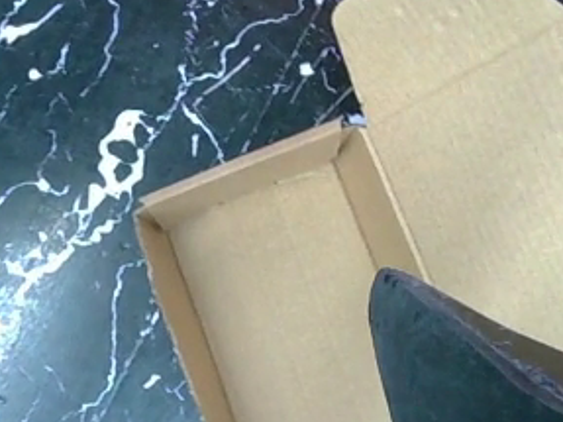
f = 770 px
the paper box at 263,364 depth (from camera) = 0.356 m.
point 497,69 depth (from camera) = 0.283 m.
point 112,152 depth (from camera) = 0.371 m.
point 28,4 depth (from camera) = 0.381 m.
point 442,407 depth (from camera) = 0.118 m.
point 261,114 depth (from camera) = 0.374 m.
